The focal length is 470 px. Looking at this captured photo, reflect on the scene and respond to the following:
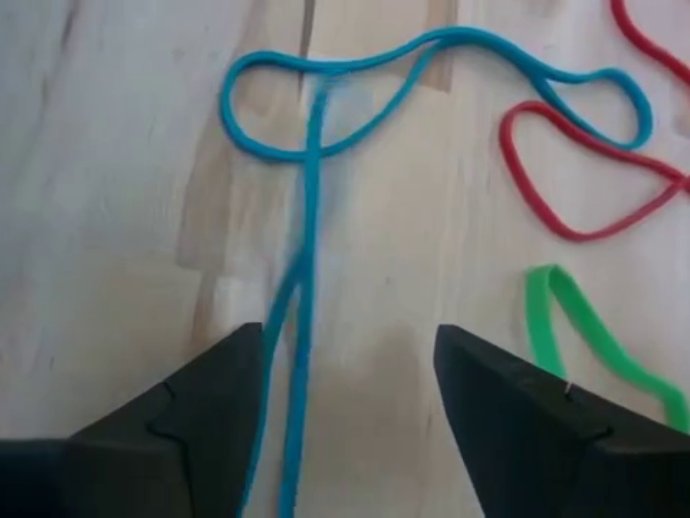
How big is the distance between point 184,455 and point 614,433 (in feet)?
0.18

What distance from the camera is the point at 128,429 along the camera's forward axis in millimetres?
58

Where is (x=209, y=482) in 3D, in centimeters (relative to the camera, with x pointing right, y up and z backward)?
(-1.9, -3.2, -6.4)

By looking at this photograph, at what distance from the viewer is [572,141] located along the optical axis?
16.0 cm

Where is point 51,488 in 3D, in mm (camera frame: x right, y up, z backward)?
(-22, -17, -33)

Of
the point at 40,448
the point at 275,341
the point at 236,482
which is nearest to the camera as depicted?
the point at 40,448

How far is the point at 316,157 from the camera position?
0.13 m

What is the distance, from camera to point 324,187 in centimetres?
12.7

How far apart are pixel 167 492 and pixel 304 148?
0.10 m

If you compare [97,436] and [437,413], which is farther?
[437,413]

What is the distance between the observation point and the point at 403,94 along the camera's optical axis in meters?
0.14

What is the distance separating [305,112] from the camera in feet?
0.42

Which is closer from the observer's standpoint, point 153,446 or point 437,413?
point 153,446

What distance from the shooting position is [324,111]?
130mm

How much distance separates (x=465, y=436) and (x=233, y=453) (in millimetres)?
44

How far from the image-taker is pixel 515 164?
0.490 ft

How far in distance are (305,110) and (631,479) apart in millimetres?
109
